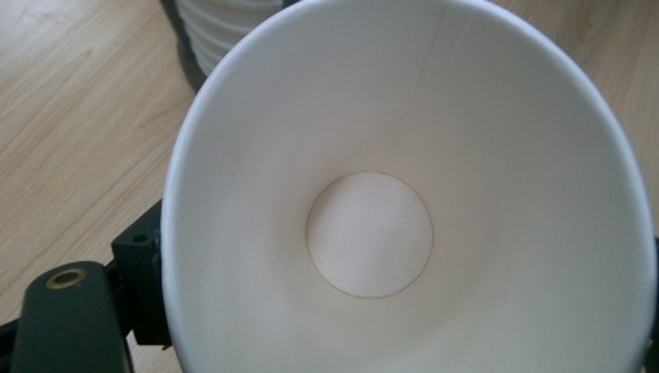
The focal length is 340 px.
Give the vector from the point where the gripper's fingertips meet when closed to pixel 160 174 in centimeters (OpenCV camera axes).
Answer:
(-10.5, -1.3, 7.7)

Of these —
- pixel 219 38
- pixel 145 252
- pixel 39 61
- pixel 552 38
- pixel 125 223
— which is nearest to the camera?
pixel 145 252

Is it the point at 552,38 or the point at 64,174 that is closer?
the point at 64,174

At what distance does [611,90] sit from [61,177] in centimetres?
37.6

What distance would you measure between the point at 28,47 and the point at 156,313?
0.754ft

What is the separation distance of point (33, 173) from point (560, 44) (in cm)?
36.8

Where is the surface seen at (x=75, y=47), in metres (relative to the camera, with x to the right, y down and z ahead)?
(-0.156, -0.086, 0.206)

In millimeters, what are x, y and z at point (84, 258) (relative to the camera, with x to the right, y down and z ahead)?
(-125, 37, 171)

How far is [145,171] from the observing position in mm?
189

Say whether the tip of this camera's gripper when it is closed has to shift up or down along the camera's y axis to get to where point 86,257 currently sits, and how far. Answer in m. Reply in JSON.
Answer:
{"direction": "down", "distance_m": 0.030}

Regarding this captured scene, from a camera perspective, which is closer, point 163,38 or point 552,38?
point 163,38

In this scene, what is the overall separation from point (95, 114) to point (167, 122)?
4.0 centimetres

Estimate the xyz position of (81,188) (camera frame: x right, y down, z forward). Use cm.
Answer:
(-13.4, 0.2, 18.1)

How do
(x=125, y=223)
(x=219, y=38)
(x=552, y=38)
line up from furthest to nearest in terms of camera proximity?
(x=552, y=38), (x=125, y=223), (x=219, y=38)

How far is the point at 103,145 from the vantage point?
190mm

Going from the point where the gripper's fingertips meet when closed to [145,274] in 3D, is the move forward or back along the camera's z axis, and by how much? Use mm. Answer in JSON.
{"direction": "back", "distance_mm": 50}

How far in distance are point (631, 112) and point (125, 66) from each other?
0.36 m

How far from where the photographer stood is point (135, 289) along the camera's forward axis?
63 millimetres

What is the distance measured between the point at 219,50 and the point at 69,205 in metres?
0.12

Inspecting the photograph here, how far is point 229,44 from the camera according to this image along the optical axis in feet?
0.51

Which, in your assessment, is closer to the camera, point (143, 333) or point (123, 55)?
point (143, 333)

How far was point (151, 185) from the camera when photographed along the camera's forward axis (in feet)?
0.61

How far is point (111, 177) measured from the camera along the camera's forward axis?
0.18m

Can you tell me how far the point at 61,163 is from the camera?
0.603 ft

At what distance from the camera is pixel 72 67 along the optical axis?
7.95 inches

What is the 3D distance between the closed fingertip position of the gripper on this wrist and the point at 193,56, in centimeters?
15.7

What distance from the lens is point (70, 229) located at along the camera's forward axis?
17.4 centimetres
